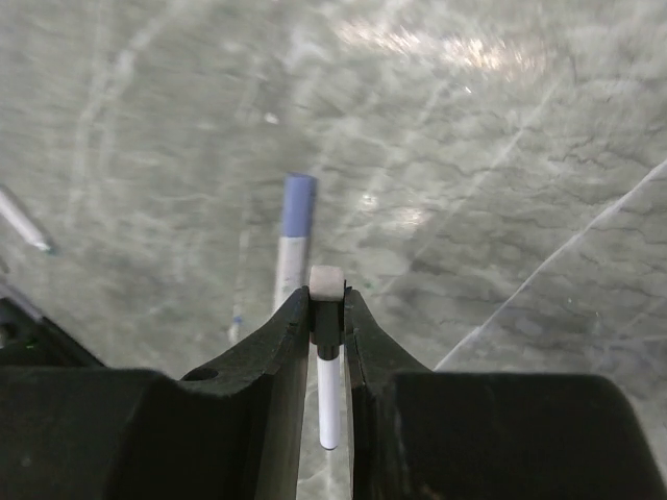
1. Planning a pinch grasp on the blue cap: how wide is it in inches? Reply in plain English.
About 0.6 inches, judging by the image.
2. What's the span of the blue cap along its longest direction in inches? Reply in plain English.
Roughly 1.2 inches at its longest.
